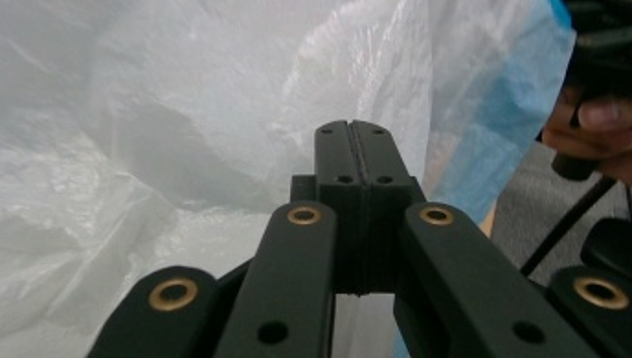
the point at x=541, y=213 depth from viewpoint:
53.2in
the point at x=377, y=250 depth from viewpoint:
3.5in
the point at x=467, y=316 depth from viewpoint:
2.1in
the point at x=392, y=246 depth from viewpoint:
3.5in
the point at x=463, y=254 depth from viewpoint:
2.5in
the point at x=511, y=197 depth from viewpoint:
54.6in
